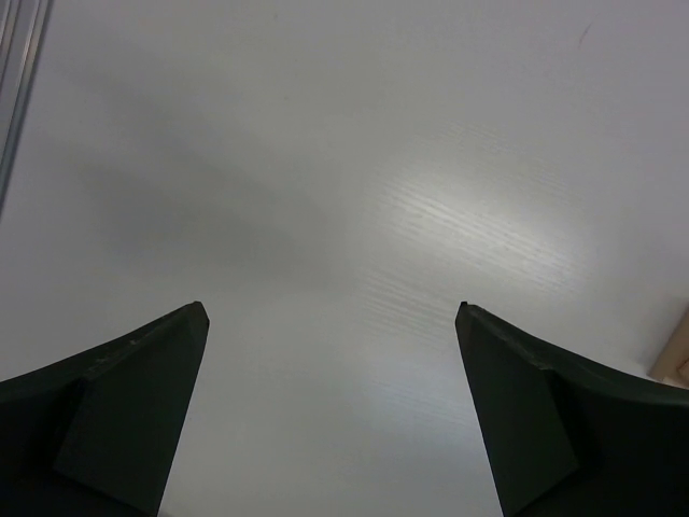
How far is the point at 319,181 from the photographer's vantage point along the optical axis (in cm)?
30.3

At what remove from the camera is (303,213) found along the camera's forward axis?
30.7 cm

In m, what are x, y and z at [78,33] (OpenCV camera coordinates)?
(-0.179, -0.149, 0.277)

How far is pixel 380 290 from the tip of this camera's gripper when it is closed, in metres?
0.175

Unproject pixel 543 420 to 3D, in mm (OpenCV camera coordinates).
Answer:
(38, 32, 82)

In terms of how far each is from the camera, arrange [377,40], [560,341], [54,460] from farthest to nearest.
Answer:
1. [560,341]
2. [377,40]
3. [54,460]

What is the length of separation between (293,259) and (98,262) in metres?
0.143

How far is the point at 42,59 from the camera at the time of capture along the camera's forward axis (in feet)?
0.916

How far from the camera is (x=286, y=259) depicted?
313mm

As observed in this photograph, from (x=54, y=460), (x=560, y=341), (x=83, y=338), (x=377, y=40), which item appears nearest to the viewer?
(x=54, y=460)

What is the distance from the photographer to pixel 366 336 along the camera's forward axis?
1.077 ft

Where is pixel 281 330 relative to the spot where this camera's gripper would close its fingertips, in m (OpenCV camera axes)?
(-0.045, 0.036, 0.175)

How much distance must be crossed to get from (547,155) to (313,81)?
17.7 centimetres

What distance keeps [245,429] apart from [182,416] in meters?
0.232

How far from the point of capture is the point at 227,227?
30.7 cm

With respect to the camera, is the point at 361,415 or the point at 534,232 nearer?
the point at 534,232

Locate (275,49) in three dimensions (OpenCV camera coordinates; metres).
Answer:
(-0.050, -0.143, 0.285)

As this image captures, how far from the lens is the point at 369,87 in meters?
0.293

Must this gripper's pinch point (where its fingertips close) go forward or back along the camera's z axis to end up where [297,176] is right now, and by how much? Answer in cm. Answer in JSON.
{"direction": "forward", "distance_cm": 15.3}

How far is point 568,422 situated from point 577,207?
0.287 meters

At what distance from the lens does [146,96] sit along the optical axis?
0.940 ft

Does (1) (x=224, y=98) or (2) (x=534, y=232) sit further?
(2) (x=534, y=232)

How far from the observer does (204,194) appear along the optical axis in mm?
301

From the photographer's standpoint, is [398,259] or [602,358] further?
[602,358]

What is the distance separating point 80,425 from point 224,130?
0.815 feet

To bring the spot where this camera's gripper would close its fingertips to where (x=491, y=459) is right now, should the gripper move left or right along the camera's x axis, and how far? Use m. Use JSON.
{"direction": "right", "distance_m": 0.046}

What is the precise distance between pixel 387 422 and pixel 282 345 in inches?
4.25
